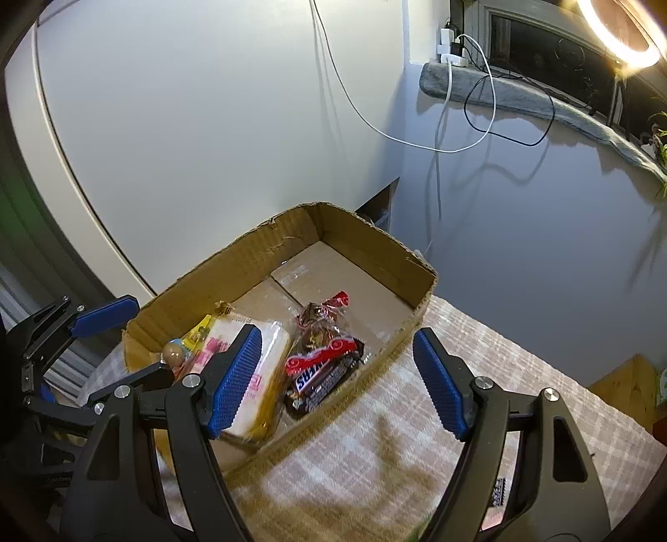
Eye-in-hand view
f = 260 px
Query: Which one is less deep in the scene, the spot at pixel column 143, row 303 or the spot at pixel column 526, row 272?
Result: spot at pixel column 143, row 303
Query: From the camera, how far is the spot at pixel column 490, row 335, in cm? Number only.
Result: 22.1
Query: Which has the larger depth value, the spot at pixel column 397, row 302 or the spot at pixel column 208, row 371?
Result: spot at pixel column 397, row 302
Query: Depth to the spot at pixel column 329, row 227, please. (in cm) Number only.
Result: 29.4
